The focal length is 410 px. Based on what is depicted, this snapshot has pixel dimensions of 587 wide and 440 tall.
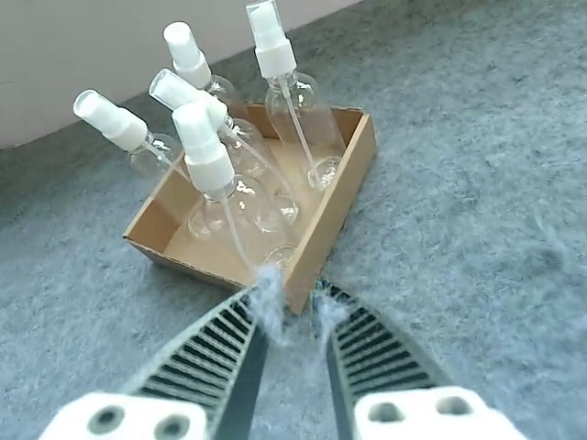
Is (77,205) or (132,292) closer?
(132,292)

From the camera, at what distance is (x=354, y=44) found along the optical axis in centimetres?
42.3

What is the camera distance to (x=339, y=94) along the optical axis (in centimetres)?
39.0

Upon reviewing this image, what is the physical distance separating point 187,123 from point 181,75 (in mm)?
106

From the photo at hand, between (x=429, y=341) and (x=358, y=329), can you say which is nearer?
(x=358, y=329)

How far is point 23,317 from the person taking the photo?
0.371m

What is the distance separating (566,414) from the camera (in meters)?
0.204

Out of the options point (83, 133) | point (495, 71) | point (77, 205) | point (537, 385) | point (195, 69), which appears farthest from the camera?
point (83, 133)

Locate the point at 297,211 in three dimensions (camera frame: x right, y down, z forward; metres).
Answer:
(0.004, -0.005, 0.328)

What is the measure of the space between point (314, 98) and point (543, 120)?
0.168 metres

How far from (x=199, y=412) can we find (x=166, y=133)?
0.416 meters

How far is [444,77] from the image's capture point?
1.167 feet

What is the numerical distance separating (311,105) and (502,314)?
0.173 m

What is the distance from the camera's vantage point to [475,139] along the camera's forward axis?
0.311 metres

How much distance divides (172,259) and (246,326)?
0.217 meters

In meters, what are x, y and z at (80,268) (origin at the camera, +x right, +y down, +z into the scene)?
(-0.195, 0.046, 0.381)

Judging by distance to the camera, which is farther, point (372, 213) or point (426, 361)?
point (372, 213)

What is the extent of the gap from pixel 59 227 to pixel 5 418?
0.181m

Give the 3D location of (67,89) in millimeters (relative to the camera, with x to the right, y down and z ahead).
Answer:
(-272, -155, 501)

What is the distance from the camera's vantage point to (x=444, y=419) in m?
0.076

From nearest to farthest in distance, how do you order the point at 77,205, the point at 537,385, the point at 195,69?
the point at 537,385, the point at 195,69, the point at 77,205

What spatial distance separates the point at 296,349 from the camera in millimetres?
269

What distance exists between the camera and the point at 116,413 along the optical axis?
7.5 cm
